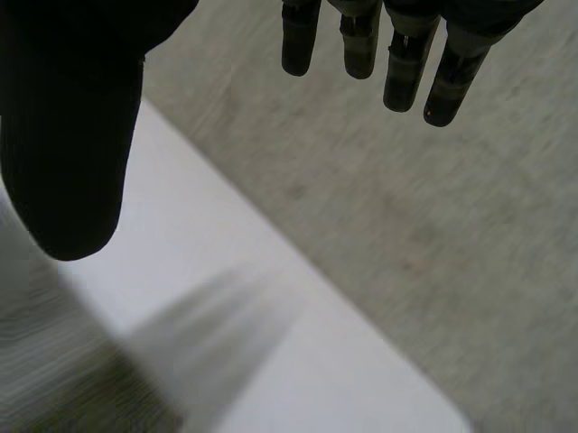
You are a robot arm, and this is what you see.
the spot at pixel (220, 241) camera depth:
45.5 centimetres.
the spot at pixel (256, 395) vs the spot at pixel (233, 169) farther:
The spot at pixel (233, 169).
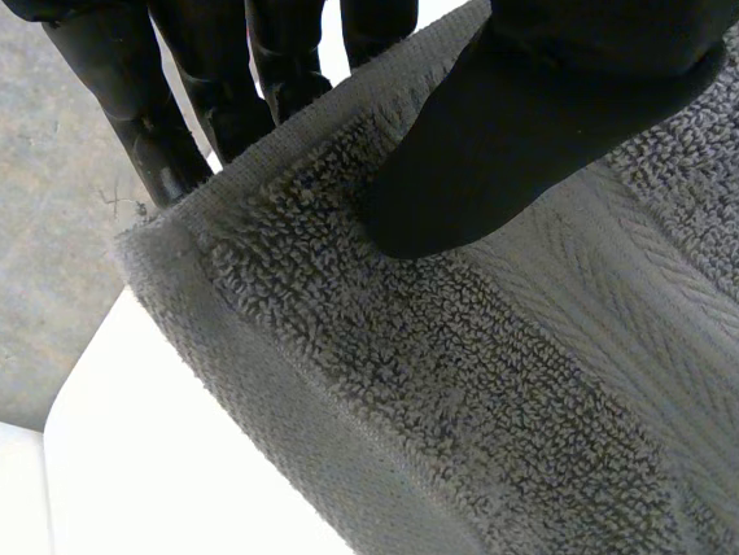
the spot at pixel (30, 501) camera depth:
45.8 centimetres.
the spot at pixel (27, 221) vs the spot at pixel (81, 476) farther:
The spot at pixel (27, 221).
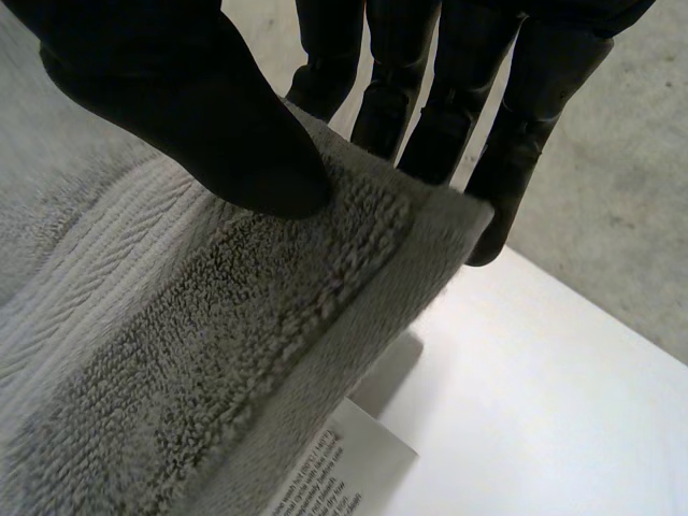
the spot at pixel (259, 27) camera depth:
73.7 centimetres.
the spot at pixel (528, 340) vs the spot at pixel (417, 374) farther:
The spot at pixel (528, 340).
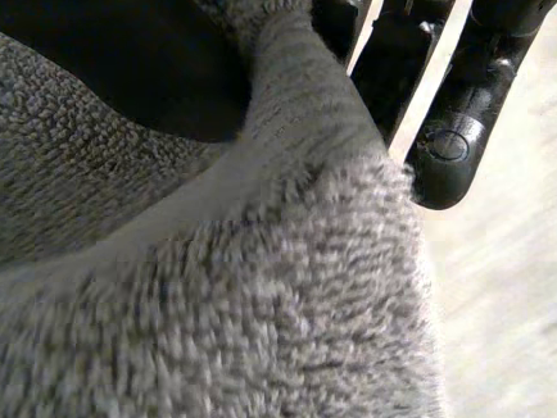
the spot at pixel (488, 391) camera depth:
53.8 centimetres.
